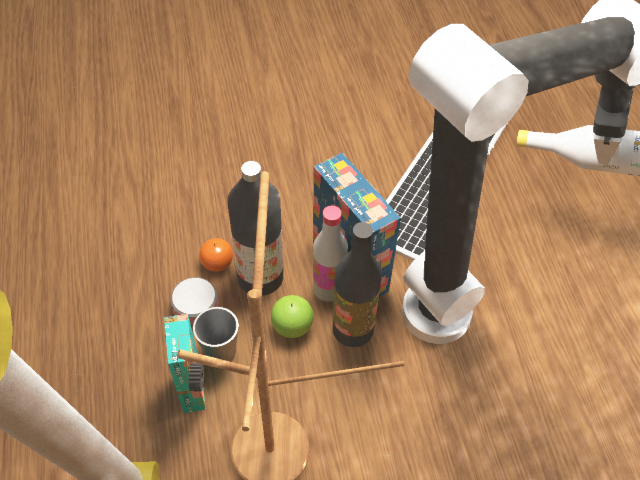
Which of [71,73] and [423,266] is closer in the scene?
[423,266]

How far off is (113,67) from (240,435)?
97.0 cm

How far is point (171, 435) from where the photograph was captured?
1.27 metres

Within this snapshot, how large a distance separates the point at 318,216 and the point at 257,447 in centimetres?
42.7

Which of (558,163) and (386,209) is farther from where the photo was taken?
(558,163)

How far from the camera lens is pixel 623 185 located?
5.278 ft

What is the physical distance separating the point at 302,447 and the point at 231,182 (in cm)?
59.5

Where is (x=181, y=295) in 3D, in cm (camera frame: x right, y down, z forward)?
(-25.2, 10.1, 139.4)

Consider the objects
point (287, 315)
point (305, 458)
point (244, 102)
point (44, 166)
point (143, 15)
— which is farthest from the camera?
point (143, 15)

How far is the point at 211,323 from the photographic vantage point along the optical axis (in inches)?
52.58

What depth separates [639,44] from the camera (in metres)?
1.08

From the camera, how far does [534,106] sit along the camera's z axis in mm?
1743

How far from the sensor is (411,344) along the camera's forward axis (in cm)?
138.1

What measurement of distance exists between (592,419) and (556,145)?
47.5cm

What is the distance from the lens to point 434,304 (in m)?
1.30

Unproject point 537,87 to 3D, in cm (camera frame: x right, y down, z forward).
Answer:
(27.3, -19.2, 96.4)

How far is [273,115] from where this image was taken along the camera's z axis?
1.71 metres

